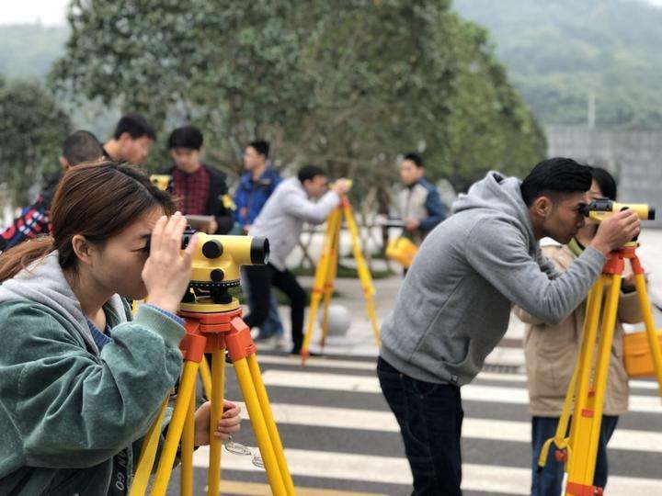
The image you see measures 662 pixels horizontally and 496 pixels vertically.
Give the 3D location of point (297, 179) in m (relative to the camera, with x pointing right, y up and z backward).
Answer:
(-0.29, 0.59, -8.29)

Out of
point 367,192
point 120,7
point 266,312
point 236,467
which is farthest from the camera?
point 367,192

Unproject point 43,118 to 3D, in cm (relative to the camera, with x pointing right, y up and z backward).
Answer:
(-540, 245, -1797)

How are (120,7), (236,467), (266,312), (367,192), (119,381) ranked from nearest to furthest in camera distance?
(119,381)
(236,467)
(266,312)
(120,7)
(367,192)

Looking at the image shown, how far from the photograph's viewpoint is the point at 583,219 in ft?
10.9

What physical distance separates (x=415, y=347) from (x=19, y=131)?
53.0ft

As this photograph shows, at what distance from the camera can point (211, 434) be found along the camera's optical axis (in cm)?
238

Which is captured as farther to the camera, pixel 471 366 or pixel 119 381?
pixel 471 366

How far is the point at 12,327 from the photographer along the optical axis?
1.89m

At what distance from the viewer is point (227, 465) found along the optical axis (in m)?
5.44

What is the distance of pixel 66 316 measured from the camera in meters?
1.99

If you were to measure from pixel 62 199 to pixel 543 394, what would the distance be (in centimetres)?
259

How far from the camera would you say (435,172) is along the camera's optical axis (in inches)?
827

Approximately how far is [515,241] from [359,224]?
1445cm

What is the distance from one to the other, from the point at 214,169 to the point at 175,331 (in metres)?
5.56

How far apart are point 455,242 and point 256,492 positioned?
7.59 feet

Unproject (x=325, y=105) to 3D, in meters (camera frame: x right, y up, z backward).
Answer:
(-0.08, 1.83, -12.23)

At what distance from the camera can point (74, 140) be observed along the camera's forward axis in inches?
217

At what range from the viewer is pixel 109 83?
11.1 meters

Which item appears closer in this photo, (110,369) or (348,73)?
(110,369)

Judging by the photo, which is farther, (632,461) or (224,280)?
(632,461)

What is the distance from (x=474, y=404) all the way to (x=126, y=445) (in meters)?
5.39

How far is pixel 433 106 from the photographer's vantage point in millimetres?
13547
